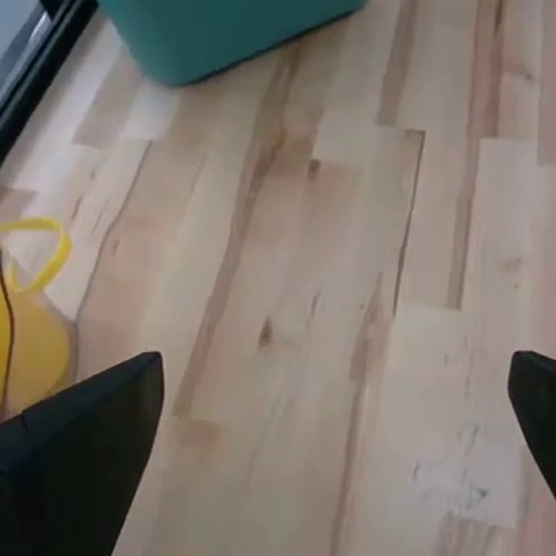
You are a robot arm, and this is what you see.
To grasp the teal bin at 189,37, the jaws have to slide left.
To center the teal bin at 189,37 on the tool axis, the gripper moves 9.9cm to the left and 10.6cm up.
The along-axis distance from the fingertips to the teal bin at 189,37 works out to 35.9cm.
